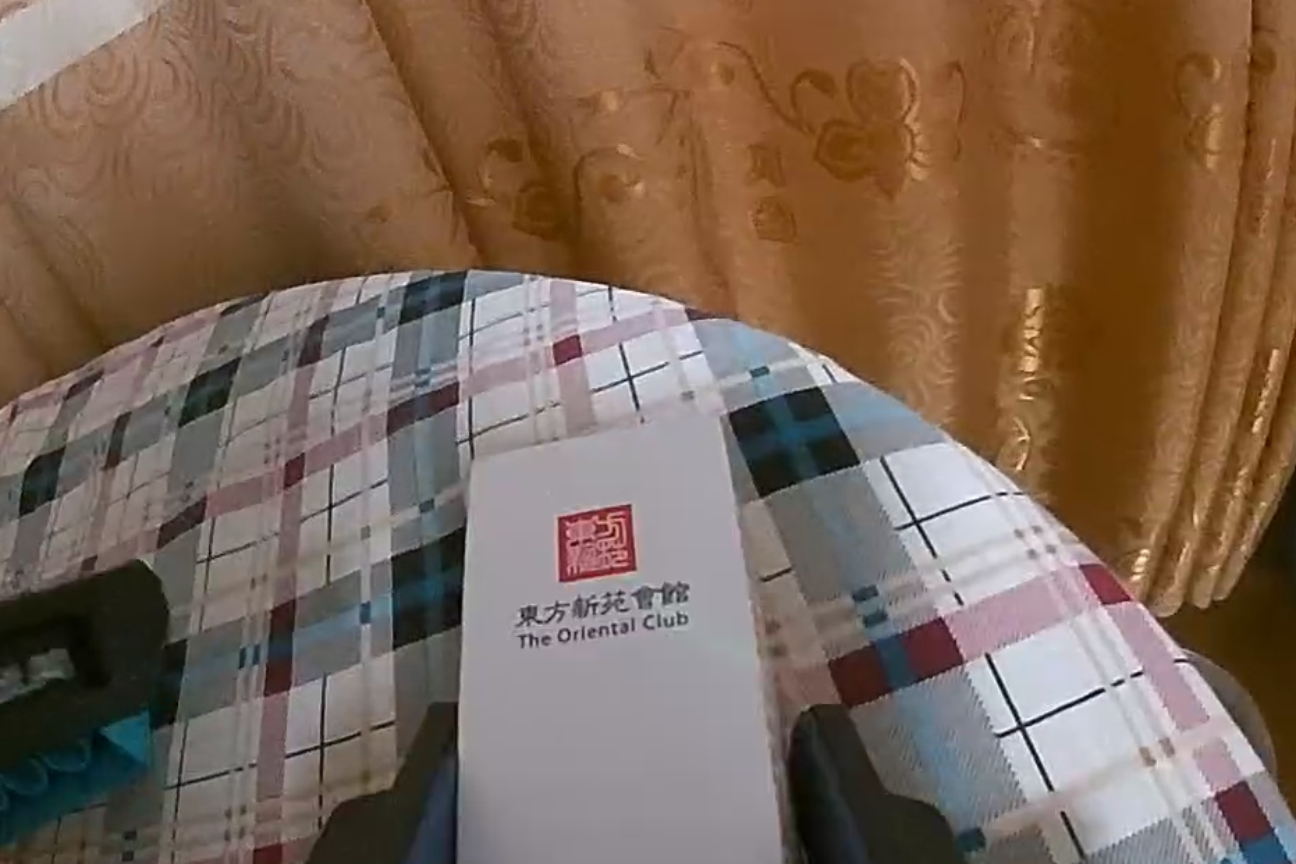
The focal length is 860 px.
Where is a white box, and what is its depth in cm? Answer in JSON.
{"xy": [617, 742], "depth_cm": 10.4}
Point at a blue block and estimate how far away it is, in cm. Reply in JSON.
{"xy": [52, 786], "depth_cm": 16.2}
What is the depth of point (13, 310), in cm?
33.1
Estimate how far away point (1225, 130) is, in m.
0.334
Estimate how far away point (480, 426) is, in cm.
20.1
